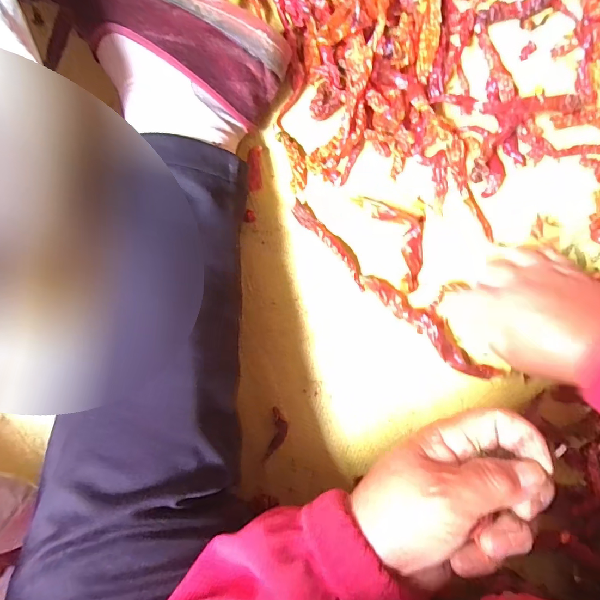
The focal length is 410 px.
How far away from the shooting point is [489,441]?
204 millimetres

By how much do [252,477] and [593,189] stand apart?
1.216ft

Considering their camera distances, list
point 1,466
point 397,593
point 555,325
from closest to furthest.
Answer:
point 397,593
point 555,325
point 1,466

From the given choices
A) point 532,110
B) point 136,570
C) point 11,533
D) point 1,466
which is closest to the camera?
point 136,570

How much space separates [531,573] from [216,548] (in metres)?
0.290

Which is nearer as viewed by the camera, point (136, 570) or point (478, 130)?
point (136, 570)

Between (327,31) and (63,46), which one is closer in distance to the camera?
(327,31)

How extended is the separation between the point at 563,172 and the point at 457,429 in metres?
0.251

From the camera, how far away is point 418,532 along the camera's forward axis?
7.05 inches

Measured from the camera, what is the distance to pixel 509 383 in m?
0.340

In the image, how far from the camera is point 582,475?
336 millimetres

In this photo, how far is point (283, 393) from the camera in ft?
1.163

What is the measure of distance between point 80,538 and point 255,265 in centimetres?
21.9

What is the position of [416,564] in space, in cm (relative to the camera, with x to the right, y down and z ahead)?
(5.4, 12.2, 18.7)

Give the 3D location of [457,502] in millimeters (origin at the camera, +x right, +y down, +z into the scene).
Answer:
(69, 88, 177)

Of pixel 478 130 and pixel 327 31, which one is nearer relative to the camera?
pixel 327 31

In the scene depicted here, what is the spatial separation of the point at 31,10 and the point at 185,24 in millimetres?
168

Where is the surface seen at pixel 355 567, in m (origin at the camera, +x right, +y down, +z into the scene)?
(0.025, 0.121, 0.183)

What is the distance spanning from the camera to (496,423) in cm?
20.5

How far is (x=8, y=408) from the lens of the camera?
1.262ft

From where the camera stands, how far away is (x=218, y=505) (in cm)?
25.4

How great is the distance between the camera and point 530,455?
0.641 feet

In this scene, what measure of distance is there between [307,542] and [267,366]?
17.1cm
